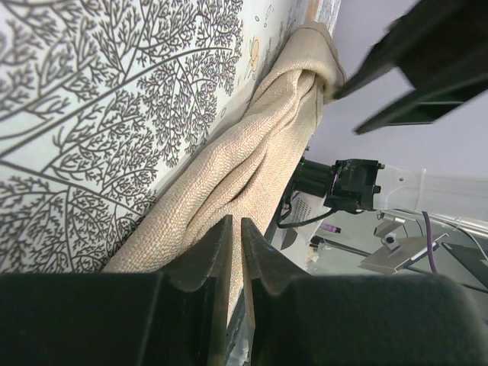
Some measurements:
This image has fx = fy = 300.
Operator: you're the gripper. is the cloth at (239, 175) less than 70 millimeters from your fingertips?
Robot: Yes
